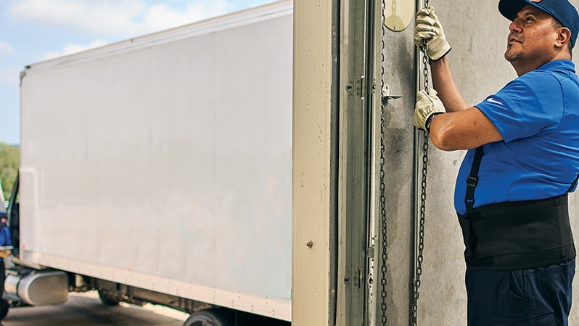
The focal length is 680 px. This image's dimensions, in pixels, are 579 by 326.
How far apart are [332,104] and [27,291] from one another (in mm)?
6429

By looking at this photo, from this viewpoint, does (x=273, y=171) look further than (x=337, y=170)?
Yes

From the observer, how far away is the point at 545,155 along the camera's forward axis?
2.38 metres

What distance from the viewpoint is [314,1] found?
8.94 feet

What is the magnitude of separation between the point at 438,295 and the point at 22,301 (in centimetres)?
663

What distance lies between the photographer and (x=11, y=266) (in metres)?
8.89

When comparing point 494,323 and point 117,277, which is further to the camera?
point 117,277

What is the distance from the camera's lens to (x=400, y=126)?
2.77 metres

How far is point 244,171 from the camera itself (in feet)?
15.8

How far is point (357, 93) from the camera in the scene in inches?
103

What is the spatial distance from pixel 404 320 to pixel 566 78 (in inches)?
46.7

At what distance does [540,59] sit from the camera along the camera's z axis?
8.30 ft

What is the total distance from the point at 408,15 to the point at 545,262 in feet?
3.72

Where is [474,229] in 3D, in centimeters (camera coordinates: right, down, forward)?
(69, 25, 248)

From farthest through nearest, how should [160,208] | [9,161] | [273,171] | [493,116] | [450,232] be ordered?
[9,161] > [160,208] > [273,171] > [450,232] > [493,116]

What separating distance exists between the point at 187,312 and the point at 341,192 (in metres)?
3.54

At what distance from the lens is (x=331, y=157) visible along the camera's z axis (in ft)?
8.63

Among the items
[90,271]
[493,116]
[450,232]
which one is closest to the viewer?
[493,116]

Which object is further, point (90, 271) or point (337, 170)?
point (90, 271)

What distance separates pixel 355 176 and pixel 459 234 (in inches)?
29.0

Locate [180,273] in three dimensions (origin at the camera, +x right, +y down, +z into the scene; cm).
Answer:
(-85, 88, 549)

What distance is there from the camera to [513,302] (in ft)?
7.56

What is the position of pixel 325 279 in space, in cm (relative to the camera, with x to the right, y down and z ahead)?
(14, 45, 263)
